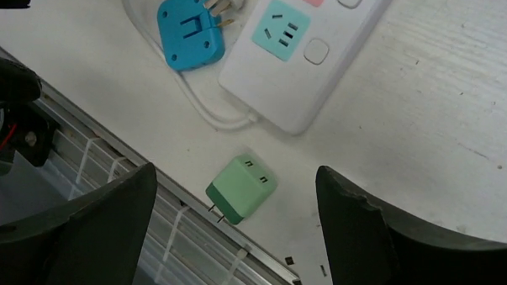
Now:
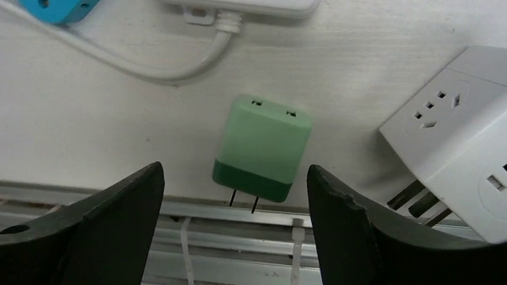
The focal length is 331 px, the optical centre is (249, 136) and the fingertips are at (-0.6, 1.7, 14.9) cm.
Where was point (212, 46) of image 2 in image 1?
[241, 122]
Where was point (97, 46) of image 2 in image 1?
[189, 88]
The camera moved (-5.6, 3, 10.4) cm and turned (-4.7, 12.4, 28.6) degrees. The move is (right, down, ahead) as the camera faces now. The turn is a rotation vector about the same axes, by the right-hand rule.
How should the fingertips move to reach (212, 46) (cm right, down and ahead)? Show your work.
Same point in image 1: (241, 122)
Lens distortion: small
Corrected for the turn = (241, 122) rotated by (4.7, -12.4, -28.6) degrees = (158, 119)
Disparity in y = 119 - 46 = 73 px
Pixels from centre = 119 - 136 = -17 px
Depth = (focal length * move down - pixels from centre * move ahead) / disparity = (331 * 3 - (-17) * 10.4) / 73 = (993 - (-176.8)) / 73 = 1169.8 / 73 = 16.0 cm
Right of the camera = (x - centre x) * depth / focal length = (212 - 249) * 16.0 / 331 = -1.8 cm
Down from the camera = (y - centre y) * depth / focal length = (46 - 136) * 16.0 / 331 = -4.4 cm
From the fingertips = (right, down, depth) - fingertips = (-1.8, -4.4, 16.0) - (-0.6, 1.7, 14.9) = (-1.2, -6.1, 1.1) cm
Would closing now pinch that exact spot? no
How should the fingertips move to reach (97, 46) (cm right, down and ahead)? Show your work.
Same point in image 1: (189, 88)
Lens distortion: small
Corrected for the turn = (189, 88) rotated by (4.7, -12.4, -28.6) degrees = (88, 113)
Disparity in y = 113 - 46 = 67 px
Pixels from centre = 113 - 136 = -23 px
Depth = (focal length * move down - pixels from centre * move ahead) / disparity = (331 * 3 - (-23) * 10.4) / 67 = (993 - (-239.2)) / 67 = 1232.2 / 67 = 18.4 cm
Right of the camera = (x - centre x) * depth / focal length = (97 - 249) * 18.4 / 331 = -8.4 cm
Down from the camera = (y - centre y) * depth / focal length = (46 - 136) * 18.4 / 331 = -5.0 cm
From the fingertips = (right, down, depth) - fingertips = (-8.4, -5.0, 18.4) - (-0.6, 1.7, 14.9) = (-7.8, -6.7, 3.5) cm
Would closing now pinch that exact spot? no
